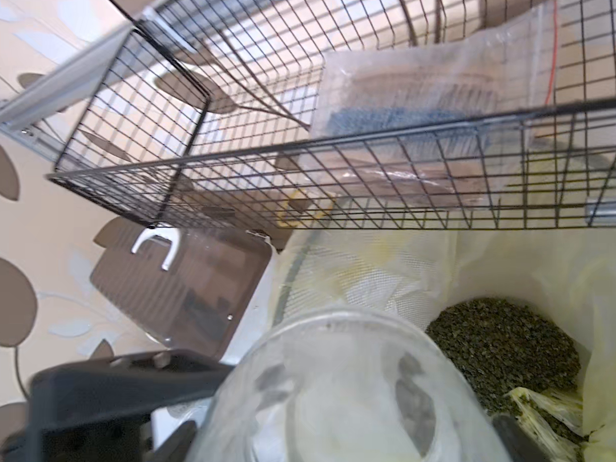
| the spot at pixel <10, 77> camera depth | 54 centimetres |
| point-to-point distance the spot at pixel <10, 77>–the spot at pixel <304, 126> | 45 centimetres |
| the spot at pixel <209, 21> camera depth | 31 centimetres |
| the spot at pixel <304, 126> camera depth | 41 centimetres |
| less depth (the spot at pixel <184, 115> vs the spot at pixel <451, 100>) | the spot at pixel <451, 100> |
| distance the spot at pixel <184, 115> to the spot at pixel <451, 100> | 37 centimetres |
